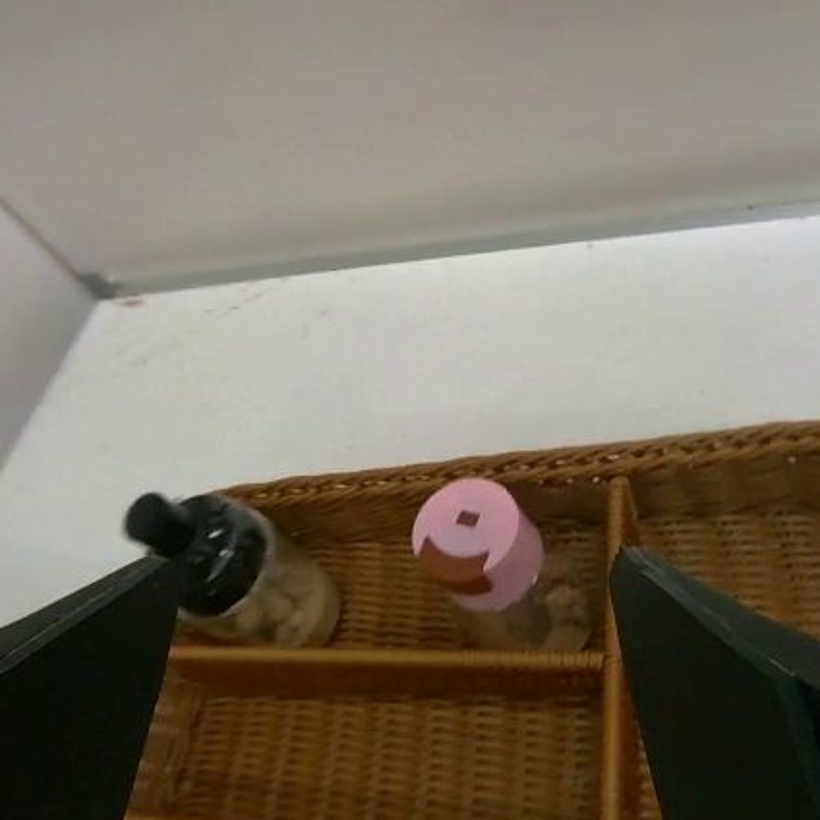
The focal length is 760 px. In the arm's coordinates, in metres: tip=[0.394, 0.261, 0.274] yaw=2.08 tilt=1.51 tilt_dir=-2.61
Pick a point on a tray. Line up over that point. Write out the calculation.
Tray: at (385, 778)
Spot straight below the gripper: (605, 790)
Offset right in the picture ~ -0.120 m
Offset up in the picture ~ 0.031 m
Picture right, in the arm's axes = (cos(yaw), sin(yaw)) = (cos(2.08), sin(2.08)) = (-0.487, 0.873)
Picture up, in the arm's axes = (-sin(yaw), cos(yaw)) = (-0.873, -0.487)
Move = offset right * picture right + offset up * picture up = -0.120 * (-0.487, 0.873) + 0.031 * (-0.873, -0.487) = (0.031, -0.120) m
New position = tip + move = (0.394, 0.261) + (0.031, -0.120) = (0.425, 0.141) m
Distance to move = sqrt(0.031**2 + (-0.120)**2) = 0.124 m
Lined up before the move (within 0.02 m)? 0.124 >= 0.02, so no
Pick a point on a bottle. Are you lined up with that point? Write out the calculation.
Bottle: at (256, 590)
Spot straight below the gripper: (605, 790)
Offset right in the picture ~ -0.151 m
Offset up in the picture ~ 0.104 m
Picture right, in the arm's axes = (cos(yaw), sin(yaw)) = (cos(2.08), sin(2.08)) = (-0.487, 0.873)
Picture up, in the arm's axes = (-sin(yaw), cos(yaw)) = (-0.873, -0.487)
Move = offset right * picture right + offset up * picture up = -0.151 * (-0.487, 0.873) + 0.104 * (-0.873, -0.487) = (-0.017, -0.182) m
New position = tip + move = (0.394, 0.261) + (-0.017, -0.182) = (0.377, 0.079) m
Distance to move = sqrt((-0.017)**2 + (-0.182)**2) = 0.183 m
Lined up (within 0.02 m)? 0.183 >= 0.02, so no
